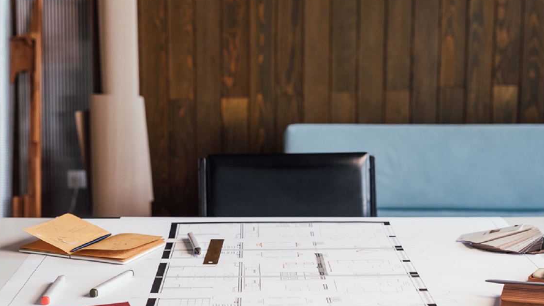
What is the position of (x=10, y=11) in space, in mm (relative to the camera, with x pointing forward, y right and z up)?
(2861, -1239, 671)

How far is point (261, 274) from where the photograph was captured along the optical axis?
1139 millimetres

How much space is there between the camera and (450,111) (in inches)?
123

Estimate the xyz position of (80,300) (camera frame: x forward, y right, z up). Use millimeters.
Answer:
(1014, -325, -250)

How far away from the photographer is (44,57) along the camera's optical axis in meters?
2.93

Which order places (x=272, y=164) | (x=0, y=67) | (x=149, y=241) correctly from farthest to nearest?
(x=0, y=67) → (x=272, y=164) → (x=149, y=241)

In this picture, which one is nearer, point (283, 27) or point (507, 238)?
point (507, 238)

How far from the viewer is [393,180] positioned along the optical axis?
277 centimetres

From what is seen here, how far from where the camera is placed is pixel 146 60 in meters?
3.06

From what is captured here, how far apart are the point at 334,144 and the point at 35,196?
1423mm

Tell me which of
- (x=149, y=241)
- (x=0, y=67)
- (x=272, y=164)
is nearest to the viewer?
(x=149, y=241)

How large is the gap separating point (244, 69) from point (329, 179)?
1468 millimetres

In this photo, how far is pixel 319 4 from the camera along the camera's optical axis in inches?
120

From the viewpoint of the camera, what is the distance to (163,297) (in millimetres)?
1026

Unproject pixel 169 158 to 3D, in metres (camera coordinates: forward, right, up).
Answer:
(3.13, -0.53, -0.03)

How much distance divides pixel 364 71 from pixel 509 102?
0.75 metres

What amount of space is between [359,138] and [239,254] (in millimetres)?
1618

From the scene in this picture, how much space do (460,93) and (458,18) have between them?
0.37m

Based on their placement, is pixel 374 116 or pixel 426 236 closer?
pixel 426 236

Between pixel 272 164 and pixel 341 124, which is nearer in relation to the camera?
pixel 272 164

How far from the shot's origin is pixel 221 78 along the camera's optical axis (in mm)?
3083

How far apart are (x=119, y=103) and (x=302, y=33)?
972 mm

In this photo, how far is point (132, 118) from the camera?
2859mm
